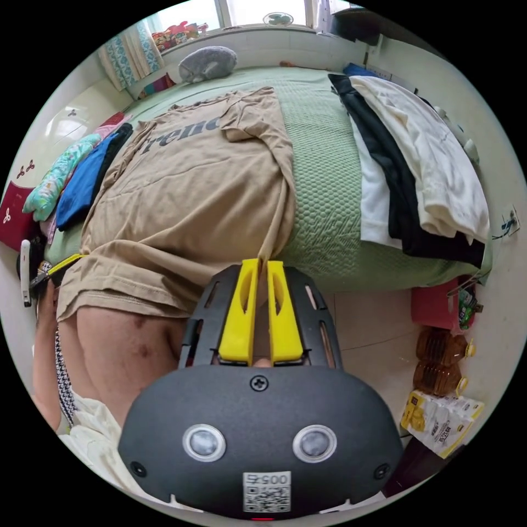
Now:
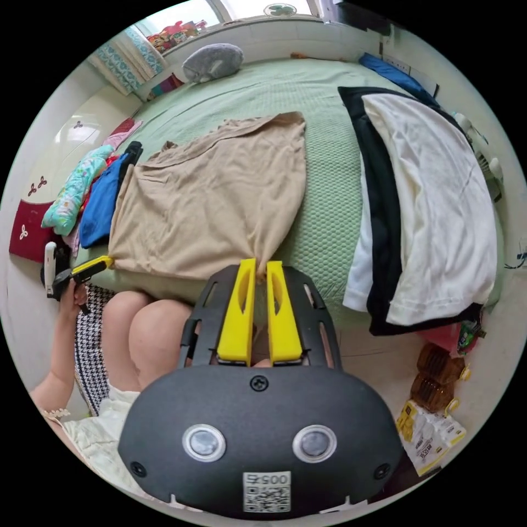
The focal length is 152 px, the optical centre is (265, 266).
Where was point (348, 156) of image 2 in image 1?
[339, 124]
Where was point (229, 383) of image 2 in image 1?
on the gripper
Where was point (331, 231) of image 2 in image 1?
[334, 170]
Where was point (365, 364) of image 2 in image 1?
[365, 358]
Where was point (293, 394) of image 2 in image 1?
on the gripper
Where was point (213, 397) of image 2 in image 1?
on the gripper
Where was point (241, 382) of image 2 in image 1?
on the gripper
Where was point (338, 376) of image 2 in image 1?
on the gripper
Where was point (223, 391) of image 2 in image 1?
on the gripper
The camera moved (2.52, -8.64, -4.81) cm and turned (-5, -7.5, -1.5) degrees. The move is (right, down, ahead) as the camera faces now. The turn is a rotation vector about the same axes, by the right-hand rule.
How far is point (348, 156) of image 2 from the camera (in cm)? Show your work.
Same point in image 1: (339, 124)
Lens distortion: too large to triangulate
Depth by eye: about 19.1 cm
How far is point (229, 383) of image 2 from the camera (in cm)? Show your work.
Same point in image 1: it moves with the camera, so can't triangulate
Depth by eye: about 4.4 cm
